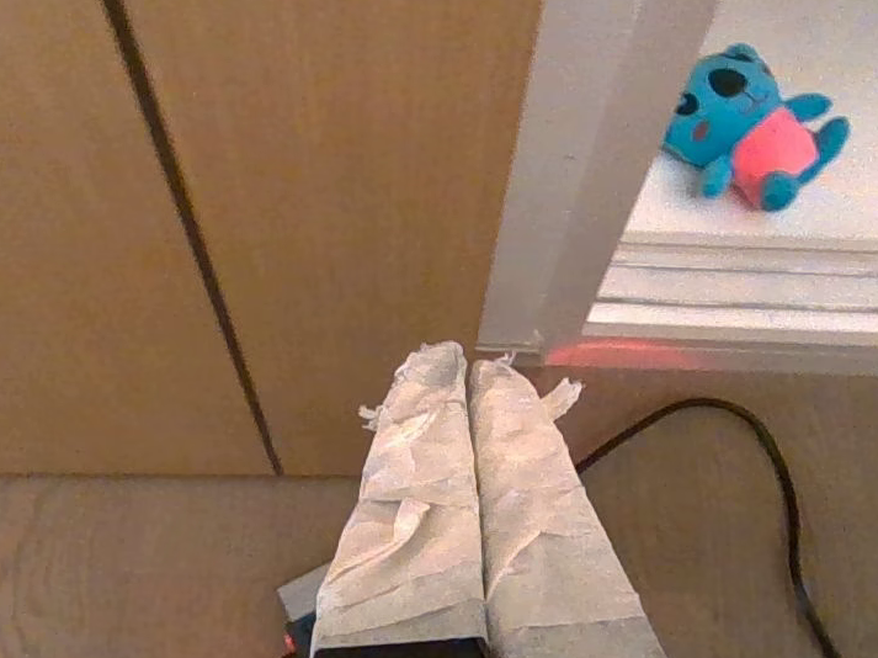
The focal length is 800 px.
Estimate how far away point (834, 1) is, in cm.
90.9
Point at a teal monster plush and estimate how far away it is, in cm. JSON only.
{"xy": [739, 134], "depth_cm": 74.9}
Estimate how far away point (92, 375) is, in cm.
55.7
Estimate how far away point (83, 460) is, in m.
0.71
